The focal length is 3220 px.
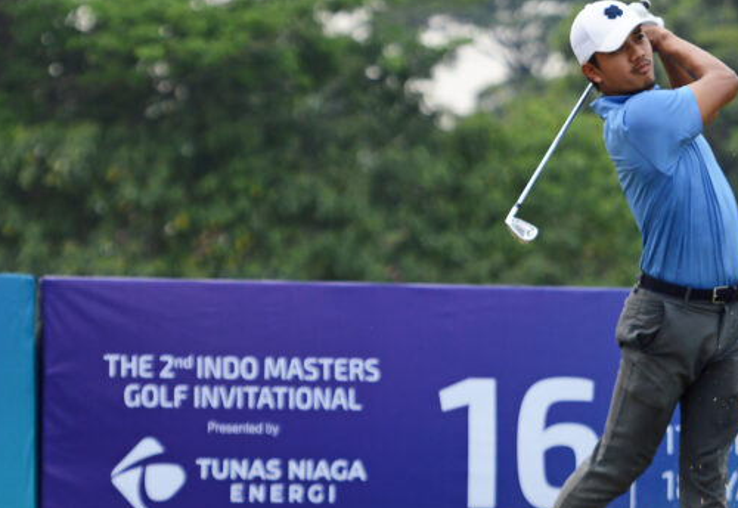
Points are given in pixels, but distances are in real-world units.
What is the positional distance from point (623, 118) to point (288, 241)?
42893 millimetres

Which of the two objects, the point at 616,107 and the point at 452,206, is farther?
the point at 452,206

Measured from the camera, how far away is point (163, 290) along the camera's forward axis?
13359 mm

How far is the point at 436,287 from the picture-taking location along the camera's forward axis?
44.8 feet

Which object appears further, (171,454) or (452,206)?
(452,206)

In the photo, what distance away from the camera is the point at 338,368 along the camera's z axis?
1345cm

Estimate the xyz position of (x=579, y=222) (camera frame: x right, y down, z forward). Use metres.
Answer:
(3.93, -0.59, 60.10)

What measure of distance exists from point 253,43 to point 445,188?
455 cm

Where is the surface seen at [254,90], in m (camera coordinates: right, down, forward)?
(-1.95, -2.79, 54.90)

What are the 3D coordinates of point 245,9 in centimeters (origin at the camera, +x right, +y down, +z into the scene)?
(-209, -415, 5461)

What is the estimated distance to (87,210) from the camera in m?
51.7

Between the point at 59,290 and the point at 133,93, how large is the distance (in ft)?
137

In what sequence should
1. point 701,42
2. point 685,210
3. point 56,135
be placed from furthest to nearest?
1. point 701,42
2. point 56,135
3. point 685,210

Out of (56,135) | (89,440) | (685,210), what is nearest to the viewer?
(685,210)

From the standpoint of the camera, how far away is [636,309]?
9.31 metres

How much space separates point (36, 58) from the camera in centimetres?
5552

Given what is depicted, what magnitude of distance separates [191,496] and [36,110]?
42041mm

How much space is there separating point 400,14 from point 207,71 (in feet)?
27.6

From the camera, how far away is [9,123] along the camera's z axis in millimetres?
53310

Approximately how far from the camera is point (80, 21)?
182ft

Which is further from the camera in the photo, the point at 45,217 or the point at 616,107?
the point at 45,217

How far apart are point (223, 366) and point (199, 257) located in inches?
1502

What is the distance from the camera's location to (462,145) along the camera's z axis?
57.6 m
